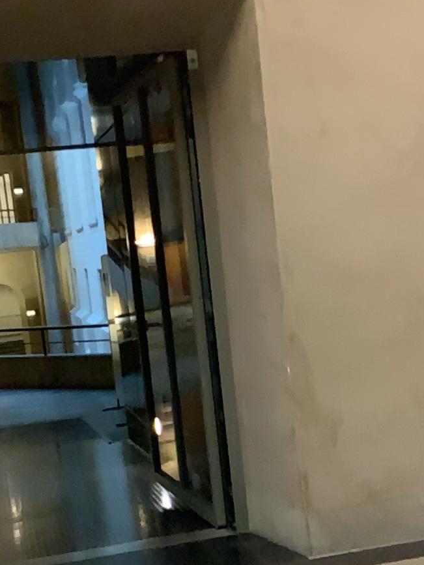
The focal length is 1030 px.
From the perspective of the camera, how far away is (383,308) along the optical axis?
16.2ft

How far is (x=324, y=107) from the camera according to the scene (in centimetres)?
485

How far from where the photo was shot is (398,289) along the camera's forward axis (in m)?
4.97

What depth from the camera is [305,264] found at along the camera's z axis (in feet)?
15.8

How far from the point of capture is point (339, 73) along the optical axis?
488 cm

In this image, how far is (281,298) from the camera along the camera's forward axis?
15.8ft
